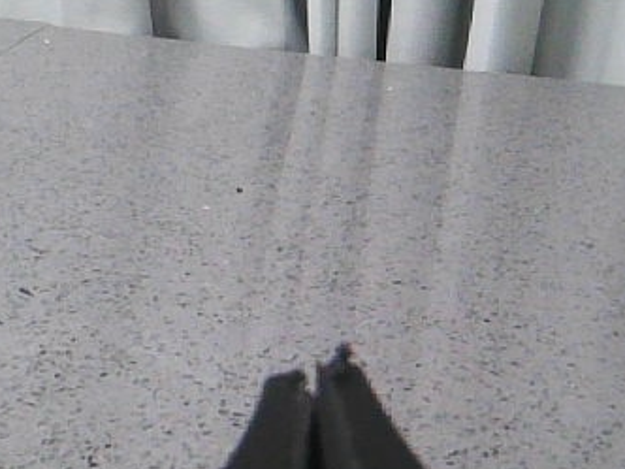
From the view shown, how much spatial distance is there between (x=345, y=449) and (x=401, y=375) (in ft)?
0.68

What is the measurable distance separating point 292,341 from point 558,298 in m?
0.11

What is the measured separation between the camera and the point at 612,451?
27.1 centimetres

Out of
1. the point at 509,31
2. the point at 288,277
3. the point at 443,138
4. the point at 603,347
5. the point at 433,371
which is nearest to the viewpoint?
the point at 433,371

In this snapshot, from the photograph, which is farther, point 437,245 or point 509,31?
point 509,31

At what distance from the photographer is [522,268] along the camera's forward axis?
371 millimetres

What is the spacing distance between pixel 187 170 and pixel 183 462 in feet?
0.69

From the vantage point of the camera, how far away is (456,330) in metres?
0.32

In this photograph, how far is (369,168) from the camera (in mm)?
458

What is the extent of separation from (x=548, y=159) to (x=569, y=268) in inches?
5.12

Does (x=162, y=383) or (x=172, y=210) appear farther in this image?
(x=172, y=210)

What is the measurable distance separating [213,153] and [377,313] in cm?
16.4

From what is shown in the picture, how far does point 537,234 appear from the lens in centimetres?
40.2

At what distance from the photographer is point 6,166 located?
423 millimetres

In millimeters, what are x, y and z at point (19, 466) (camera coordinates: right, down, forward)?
(-76, 60, 246)

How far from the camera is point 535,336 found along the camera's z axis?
325 millimetres

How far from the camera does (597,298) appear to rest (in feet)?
1.16

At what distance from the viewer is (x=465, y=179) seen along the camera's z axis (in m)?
0.45

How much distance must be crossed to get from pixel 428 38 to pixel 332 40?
7.0 centimetres

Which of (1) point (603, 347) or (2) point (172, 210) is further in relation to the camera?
(2) point (172, 210)

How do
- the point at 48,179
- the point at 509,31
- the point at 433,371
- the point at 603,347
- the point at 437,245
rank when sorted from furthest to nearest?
the point at 509,31 → the point at 48,179 → the point at 437,245 → the point at 603,347 → the point at 433,371

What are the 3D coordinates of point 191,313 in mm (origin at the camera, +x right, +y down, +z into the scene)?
(-42, 27, 320)

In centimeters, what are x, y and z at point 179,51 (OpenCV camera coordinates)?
(-9.1, -12.5, 62.5)
